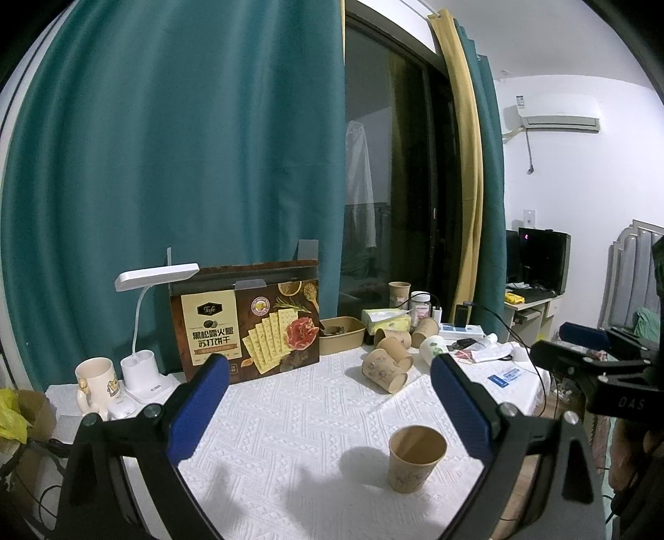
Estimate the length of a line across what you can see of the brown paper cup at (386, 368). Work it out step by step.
Real span ~ 6.2 cm
Edges: (376, 383), (393, 359)
Span in pixels = sqrt((393 - 376)**2 + (383 - 359)**2) = 29 px
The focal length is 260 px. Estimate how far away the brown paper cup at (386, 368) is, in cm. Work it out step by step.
Depth = focal length * real span / span in pixels = 260 * 6.2 / 29 = 55.6 cm
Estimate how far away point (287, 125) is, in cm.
56.7
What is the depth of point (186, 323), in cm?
44.4
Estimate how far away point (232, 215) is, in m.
0.568
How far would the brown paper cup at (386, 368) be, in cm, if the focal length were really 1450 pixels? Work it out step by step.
Depth = focal length * real span / span in pixels = 1450 * 6.2 / 29 = 310.0 cm
